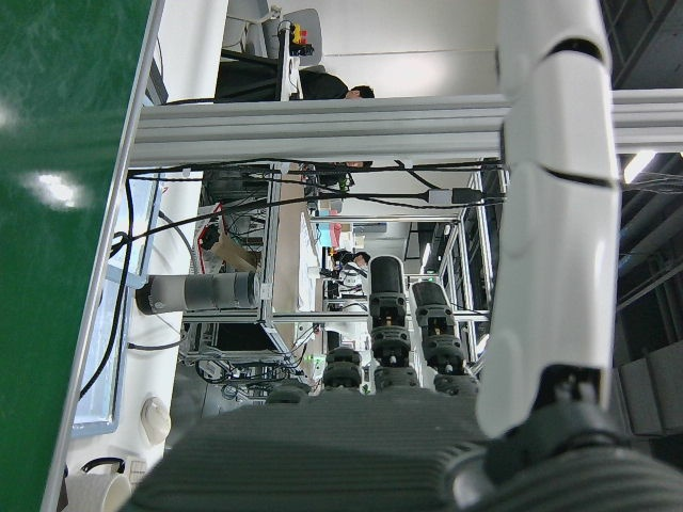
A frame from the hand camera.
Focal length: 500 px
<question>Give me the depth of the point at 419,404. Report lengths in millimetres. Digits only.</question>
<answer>112</answer>
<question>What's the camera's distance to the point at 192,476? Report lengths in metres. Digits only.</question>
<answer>0.092</answer>
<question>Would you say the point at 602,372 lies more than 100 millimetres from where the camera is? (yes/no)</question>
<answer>no</answer>
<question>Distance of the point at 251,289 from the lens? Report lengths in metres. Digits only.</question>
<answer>0.952</answer>
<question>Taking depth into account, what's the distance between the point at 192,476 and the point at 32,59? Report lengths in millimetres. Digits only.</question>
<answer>235</answer>
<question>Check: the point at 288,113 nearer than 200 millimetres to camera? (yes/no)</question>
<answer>no</answer>
